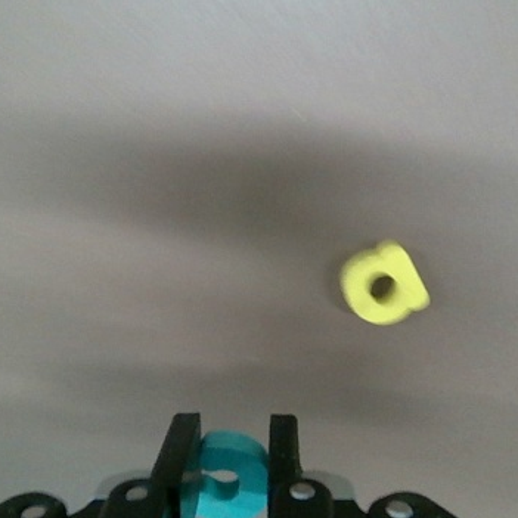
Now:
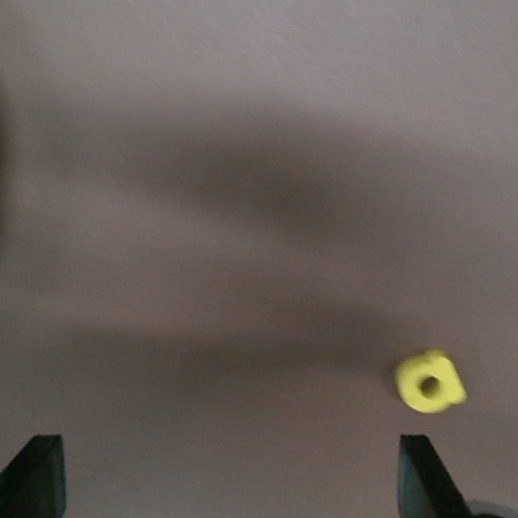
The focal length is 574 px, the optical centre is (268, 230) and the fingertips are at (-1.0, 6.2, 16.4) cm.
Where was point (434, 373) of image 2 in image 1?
[389, 271]
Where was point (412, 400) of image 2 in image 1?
[360, 307]
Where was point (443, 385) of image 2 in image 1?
[400, 287]
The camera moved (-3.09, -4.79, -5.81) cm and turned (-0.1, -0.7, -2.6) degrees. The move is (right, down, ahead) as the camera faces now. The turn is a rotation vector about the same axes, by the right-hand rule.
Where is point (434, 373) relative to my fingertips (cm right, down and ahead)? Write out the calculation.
Match in image 1: (389, 271)
Lens distortion: small
Corrected for the turn = (389, 271) rotated by (0.1, 0.7, 2.6) degrees = (394, 276)
Shift in y = 276 - 373 = -97 px
Pixels from centre = 276 - 230 = 46 px
Depth = (focal length * move down - pixels from centre * move ahead) / shift = (574 * (-4.79) - 46 * (-5.81)) / (-97) = (-2749.46 - (-267.26)) / (-97) = -2482.2 / (-97) = 25.6 cm
Right of the camera = (x - centre x) * depth / focal length = (434 - 268) * 25.6 / 574 = 7.4 cm
Down from the camera = (y - centre y) * depth / focal length = (373 - 230) * 25.6 / 574 = 6.4 cm
Offset = (right, down, depth) - fingertips = (7.4, 6.4, 25.6) - (-1.0, 6.2, 16.4) = (8.4, 0.2, 9.2) cm
Between the fingers? no
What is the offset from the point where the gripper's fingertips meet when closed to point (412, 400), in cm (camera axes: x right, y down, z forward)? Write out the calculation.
Match in image 1: (360, 307)
Lens distortion: small
Corrected for the turn = (360, 307) rotated by (0.1, 0.7, 2.6) degrees = (364, 310)
Shift in y = 310 - 400 = -90 px
Pixels from centre = 310 - 230 = 80 px
Depth = (focal length * move down - pixels from centre * move ahead) / shift = (574 * (-4.79) - 80 * (-5.81)) / (-90) = (-2749.46 - (-464.8)) / (-90) = -2284.66 / (-90) = 25.4 cm
Right of the camera = (x - centre x) * depth / focal length = (412 - 268) * 25.4 / 574 = 6.4 cm
Down from the camera = (y - centre y) * depth / focal length = (400 - 230) * 25.4 / 574 = 7.5 cm
Offset = (right, down, depth) - fingertips = (6.4, 7.5, 25.4) - (-1.0, 6.2, 16.4) = (7.4, 1.3, 9.0) cm
Between the fingers? no
